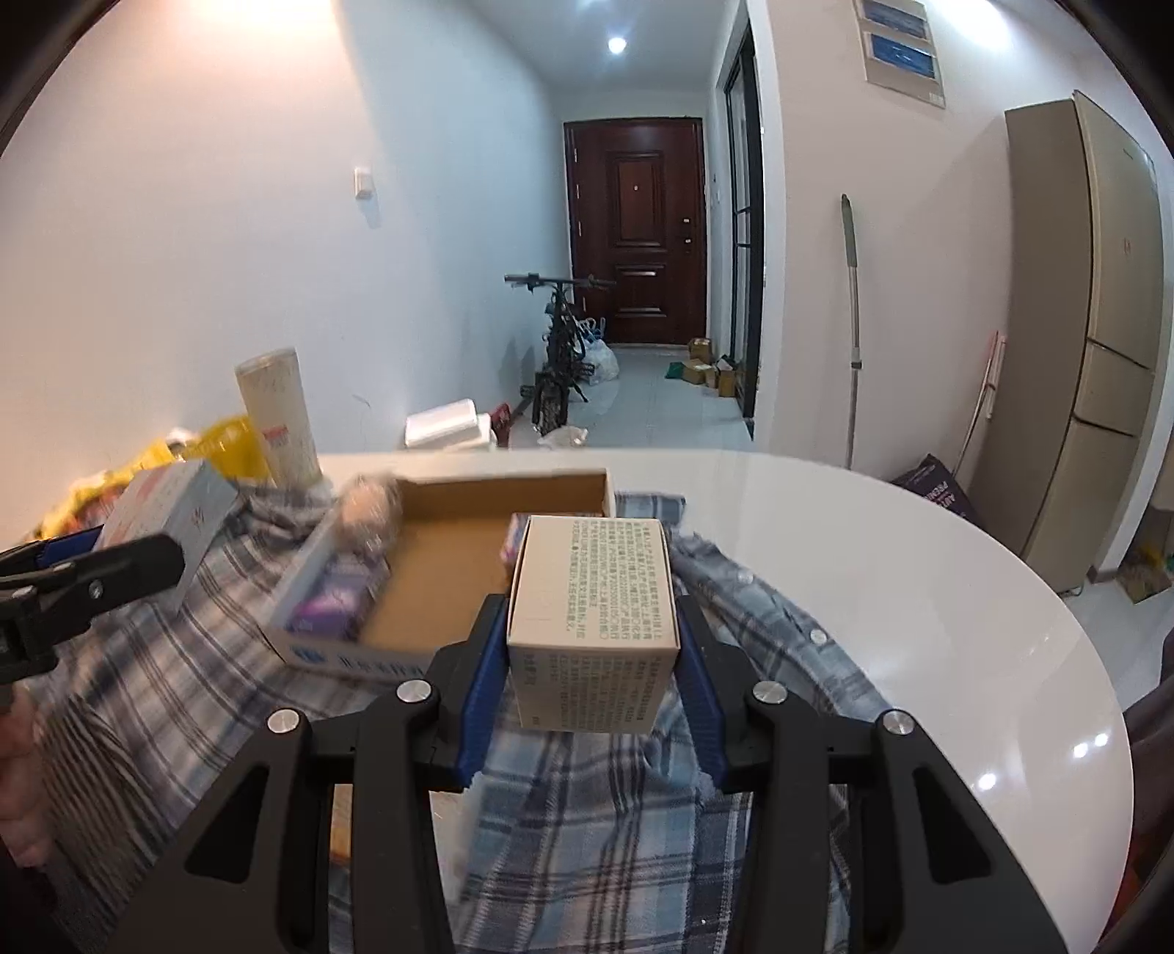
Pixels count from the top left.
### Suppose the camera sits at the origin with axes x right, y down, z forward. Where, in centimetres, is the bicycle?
(-12.5, -43.1, 195.7)

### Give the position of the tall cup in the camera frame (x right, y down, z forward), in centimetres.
(-35.1, -12.4, 40.5)

